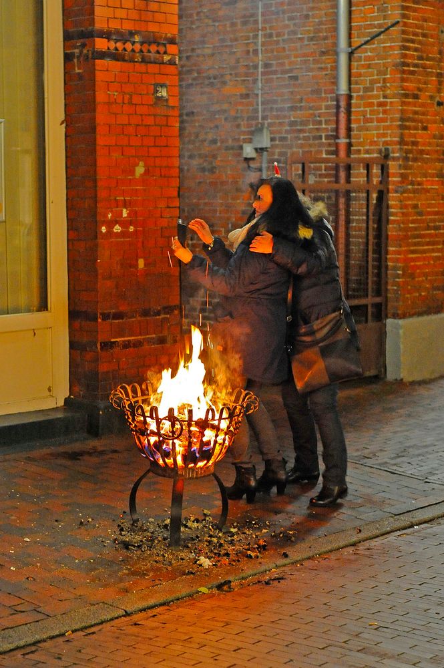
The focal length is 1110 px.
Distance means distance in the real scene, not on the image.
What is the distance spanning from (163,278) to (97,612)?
4544mm

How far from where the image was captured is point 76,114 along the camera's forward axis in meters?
9.16

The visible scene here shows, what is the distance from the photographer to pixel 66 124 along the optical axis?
30.4ft

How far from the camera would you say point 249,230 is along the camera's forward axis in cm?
720

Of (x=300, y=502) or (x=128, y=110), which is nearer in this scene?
(x=300, y=502)

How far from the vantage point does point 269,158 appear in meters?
13.4

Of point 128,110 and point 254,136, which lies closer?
point 128,110

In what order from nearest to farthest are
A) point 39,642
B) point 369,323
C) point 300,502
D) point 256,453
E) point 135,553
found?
point 39,642 → point 135,553 → point 300,502 → point 256,453 → point 369,323

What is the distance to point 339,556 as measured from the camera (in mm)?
6406

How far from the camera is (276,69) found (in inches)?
516

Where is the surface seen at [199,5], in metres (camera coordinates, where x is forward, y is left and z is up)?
(13.82, 0.27, 4.07)

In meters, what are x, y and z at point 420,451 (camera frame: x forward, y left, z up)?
(8.99, -1.61, -0.95)

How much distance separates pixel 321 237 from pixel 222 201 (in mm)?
6695

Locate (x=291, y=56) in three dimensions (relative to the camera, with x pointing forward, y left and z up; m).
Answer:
(12.90, -0.80, 3.21)

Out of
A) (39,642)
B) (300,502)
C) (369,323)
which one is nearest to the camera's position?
(39,642)

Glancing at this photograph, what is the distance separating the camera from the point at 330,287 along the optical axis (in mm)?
7320

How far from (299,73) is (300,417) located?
246 inches

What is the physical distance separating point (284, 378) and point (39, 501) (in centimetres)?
180

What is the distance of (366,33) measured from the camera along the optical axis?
11.9 metres

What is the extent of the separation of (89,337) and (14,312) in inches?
25.4

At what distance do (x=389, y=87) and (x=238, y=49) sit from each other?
246 cm

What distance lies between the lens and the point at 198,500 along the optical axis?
7.34 meters

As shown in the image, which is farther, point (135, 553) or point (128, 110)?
point (128, 110)
